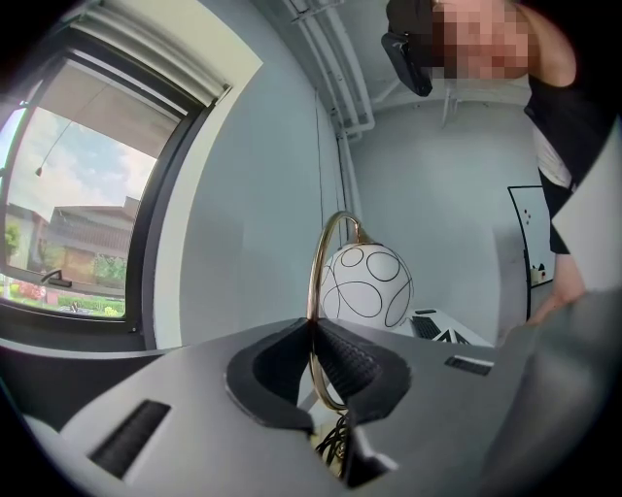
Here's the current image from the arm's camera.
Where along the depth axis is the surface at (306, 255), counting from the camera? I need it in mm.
466 millimeters
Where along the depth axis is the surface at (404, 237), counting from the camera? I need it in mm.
1248 millimeters
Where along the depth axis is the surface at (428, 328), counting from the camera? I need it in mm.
622 millimeters
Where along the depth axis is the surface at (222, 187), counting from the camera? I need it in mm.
200 millimeters
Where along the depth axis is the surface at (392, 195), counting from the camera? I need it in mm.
1347 millimeters
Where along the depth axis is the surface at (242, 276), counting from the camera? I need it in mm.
226 millimeters
